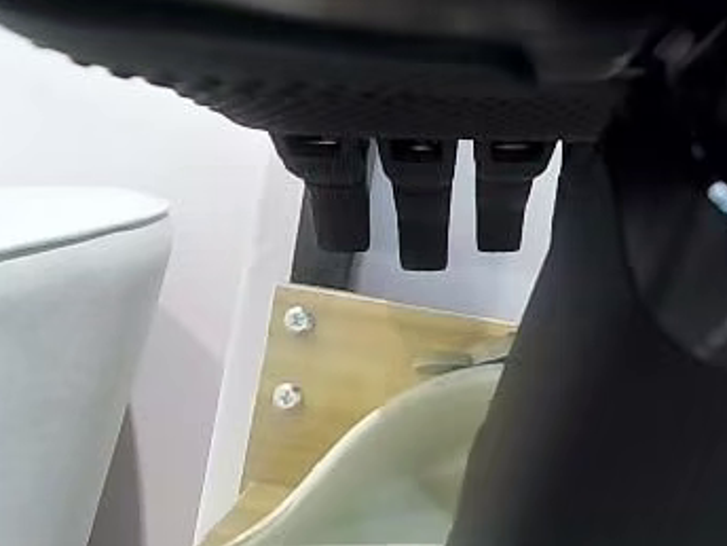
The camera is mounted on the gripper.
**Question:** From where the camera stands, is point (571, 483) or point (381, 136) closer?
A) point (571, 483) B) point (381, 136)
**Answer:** A)

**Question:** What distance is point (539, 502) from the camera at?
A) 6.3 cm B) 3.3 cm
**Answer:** A)

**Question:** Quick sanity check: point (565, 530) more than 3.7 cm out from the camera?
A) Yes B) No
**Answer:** A)

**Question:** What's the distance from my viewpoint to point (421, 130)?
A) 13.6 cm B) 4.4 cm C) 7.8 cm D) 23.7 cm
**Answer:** C)

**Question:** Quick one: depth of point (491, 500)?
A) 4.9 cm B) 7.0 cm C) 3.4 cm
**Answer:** B)

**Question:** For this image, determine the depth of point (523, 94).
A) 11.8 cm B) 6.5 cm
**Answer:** B)

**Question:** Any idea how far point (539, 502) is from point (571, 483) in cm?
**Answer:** 0.5 cm.

